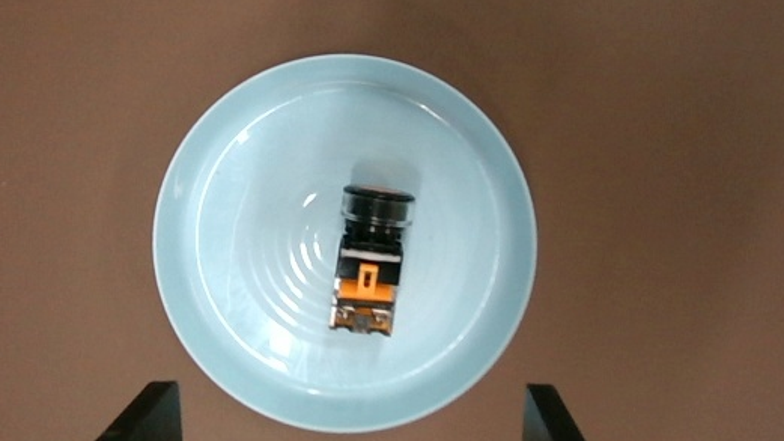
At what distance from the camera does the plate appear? 29.5 cm.
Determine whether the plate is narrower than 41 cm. Yep.
